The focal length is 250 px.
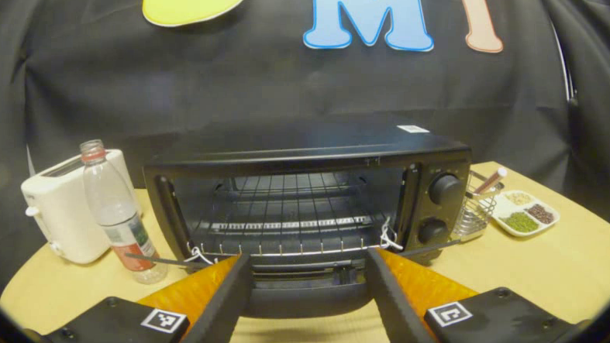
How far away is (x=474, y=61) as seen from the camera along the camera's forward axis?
21.73 inches

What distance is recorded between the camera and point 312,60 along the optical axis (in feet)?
1.71

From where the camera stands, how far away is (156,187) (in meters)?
0.23

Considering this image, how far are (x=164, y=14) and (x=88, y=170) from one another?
1.625 ft

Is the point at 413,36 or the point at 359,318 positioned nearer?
the point at 359,318

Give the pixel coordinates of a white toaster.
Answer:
(67,211)

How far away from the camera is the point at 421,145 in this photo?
24.2cm

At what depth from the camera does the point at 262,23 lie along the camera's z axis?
477 millimetres

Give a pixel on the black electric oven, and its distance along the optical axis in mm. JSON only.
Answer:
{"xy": [306, 153], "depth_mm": 232}

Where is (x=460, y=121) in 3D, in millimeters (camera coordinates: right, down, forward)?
(455, -154, 608)

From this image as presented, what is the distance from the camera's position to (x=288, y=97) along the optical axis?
0.55 meters

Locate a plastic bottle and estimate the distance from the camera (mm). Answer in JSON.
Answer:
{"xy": [117, 215], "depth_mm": 239}

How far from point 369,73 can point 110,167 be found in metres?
0.57

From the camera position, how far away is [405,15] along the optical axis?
0.49 m

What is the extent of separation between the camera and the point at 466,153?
22.9 cm

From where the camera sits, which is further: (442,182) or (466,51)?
(466,51)

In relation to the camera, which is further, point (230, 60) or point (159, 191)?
point (230, 60)

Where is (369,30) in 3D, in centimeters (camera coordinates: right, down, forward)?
(16.4, -39.1, 50.5)

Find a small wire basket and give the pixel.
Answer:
(473,215)

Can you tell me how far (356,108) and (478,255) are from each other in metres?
0.45

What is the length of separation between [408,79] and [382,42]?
12.5 cm
